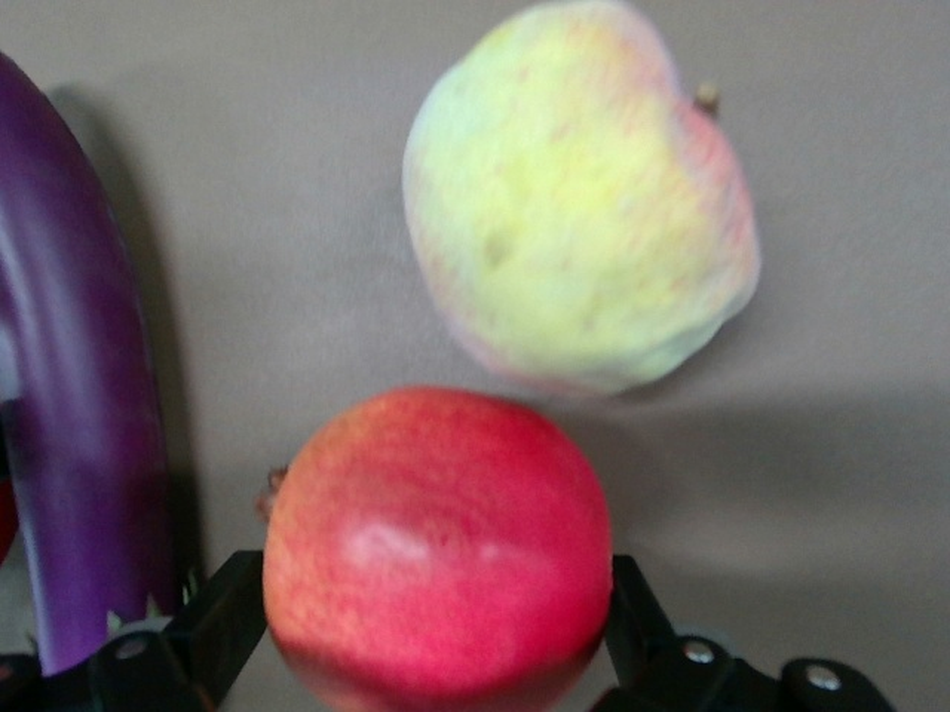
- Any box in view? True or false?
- false
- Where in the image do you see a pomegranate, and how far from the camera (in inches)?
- (438, 549), 4 inches
